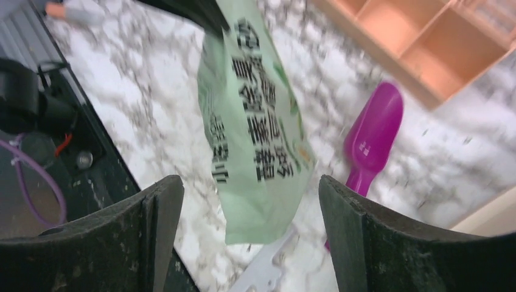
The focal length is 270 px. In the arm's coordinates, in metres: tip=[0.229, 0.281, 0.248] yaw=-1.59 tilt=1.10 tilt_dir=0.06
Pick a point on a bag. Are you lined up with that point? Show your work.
Bag: pixel (264, 159)
Where the gripper would land if it went straight down: (263, 187)
Offset right in the picture ≈ 0.001 m
Offset up in the picture ≈ 0.022 m
Picture right, in the arm's axes = (cos(yaw), sin(yaw)) = (cos(-1.59), sin(-1.59)) = (-0.019, -1.000)
Picture up, in the arm's axes = (-sin(yaw), cos(yaw)) = (1.000, -0.019)
Move = offset right * picture right + offset up * picture up = 0.001 * (-0.019, -1.000) + 0.022 * (1.000, -0.019) = (0.022, -0.001) m
Target = tip + move = (0.229, 0.281) + (0.022, -0.001) = (0.251, 0.280) m
Length of the move = sqrt(0.022^2 + (-0.001)^2) = 0.022 m
Lined up (within 0.02 m)? 0.022 >= 0.02, so no
